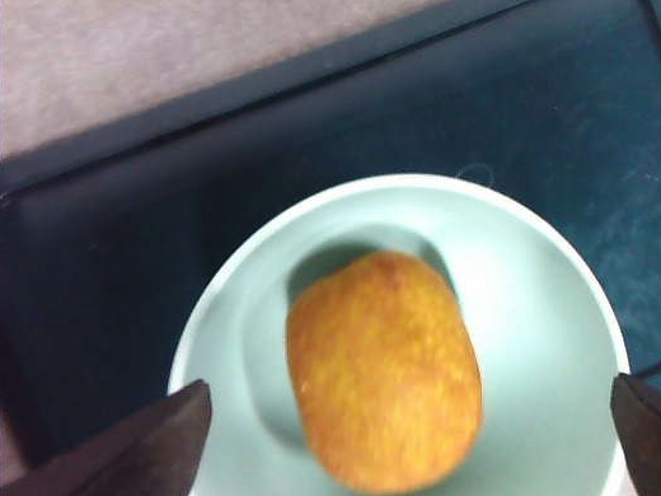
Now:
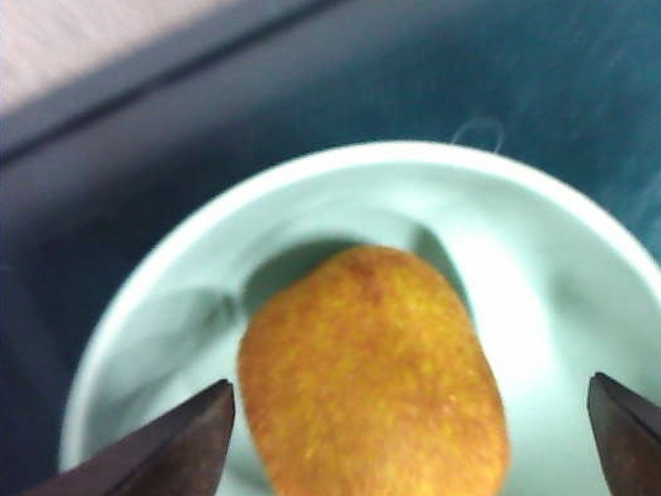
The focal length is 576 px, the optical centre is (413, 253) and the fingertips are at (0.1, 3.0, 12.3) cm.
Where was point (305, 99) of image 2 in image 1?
[345, 136]
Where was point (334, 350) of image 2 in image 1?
[362, 322]
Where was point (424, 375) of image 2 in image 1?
[426, 345]
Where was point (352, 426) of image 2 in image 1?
[372, 378]
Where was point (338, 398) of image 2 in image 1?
[362, 357]
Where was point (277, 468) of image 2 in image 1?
[312, 405]
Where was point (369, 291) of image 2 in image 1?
[390, 282]
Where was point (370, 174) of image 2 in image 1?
[392, 196]
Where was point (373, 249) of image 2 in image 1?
[393, 253]
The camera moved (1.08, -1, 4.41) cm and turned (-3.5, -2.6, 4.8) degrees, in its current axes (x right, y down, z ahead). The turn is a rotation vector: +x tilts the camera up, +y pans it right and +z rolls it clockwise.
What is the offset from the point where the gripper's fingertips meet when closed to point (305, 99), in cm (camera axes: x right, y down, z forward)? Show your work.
In image 1: (345, 136)
Lens distortion: small
Without the rotation = (345, 136) rotated by (3.5, 2.6, -4.8) degrees = (359, 105)
Disparity in x = 359 - 305 = 54 px
Pixels from centre = 359 - 413 = -54 px
Depth = (focal length * move right - pixels from centre * move ahead) / disparity = (576 * 1.08 - (-54) * 4.41) / 54 = (622.08 - (-238.14)) / 54 = 860.22 / 54 = 15.9 cm
Right of the camera = (x - centre x) * depth / focal length = (305 - 413) * 15.9 / 576 = -3.0 cm
Down from the camera = (y - centre y) * depth / focal length = (99 - 253) * 15.9 / 576 = -4.3 cm
From the fingertips = (right, down, depth) - fingertips = (-3.0, -4.3, 15.9) - (0.1, 3.0, 12.3) = (-3.1, -7.3, 3.6) cm
Between the fingers? no
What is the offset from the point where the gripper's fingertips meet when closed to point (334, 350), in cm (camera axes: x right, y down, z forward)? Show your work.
In image 1: (362, 322)
Lens distortion: small
Without the rotation = (362, 322) rotated by (3.5, 2.6, -4.8) degrees = (393, 289)
Disparity in y = 289 - 350 = -61 px
Pixels from centre = 289 - 253 = 36 px
Depth = (focal length * move down - pixels from centre * move ahead) / disparity = (576 * (-1) - 36 * 4.41) / (-61) = (-576 - 158.76) / (-61) = -734.76 / (-61) = 12.0 cm
Right of the camera = (x - centre x) * depth / focal length = (334 - 413) * 12.0 / 576 = -1.6 cm
Down from the camera = (y - centre y) * depth / focal length = (350 - 253) * 12.0 / 576 = 2.0 cm
From the fingertips = (right, down, depth) - fingertips = (-1.6, 2.0, 12.0) - (0.1, 3.0, 12.3) = (-1.7, -1.0, -0.3) cm
Between the fingers? maybe
